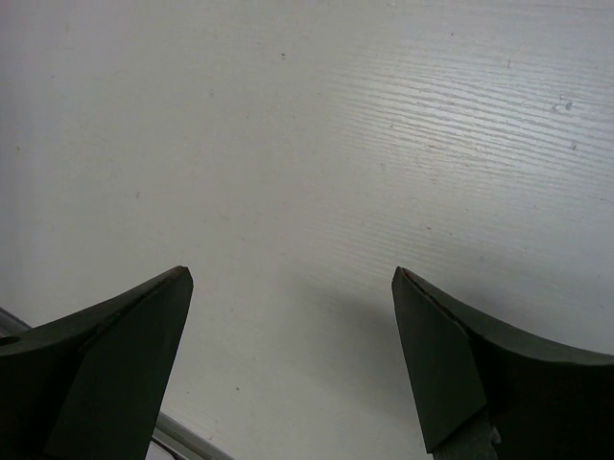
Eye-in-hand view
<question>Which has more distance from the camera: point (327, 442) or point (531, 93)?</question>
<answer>Point (327, 442) is further away.</answer>
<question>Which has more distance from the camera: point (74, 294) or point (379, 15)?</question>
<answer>Point (74, 294) is further away.</answer>
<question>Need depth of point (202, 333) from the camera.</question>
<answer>Approximately 33 cm.</answer>
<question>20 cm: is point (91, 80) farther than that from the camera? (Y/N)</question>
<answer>Y</answer>
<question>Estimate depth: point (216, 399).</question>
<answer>Roughly 34 cm.</answer>
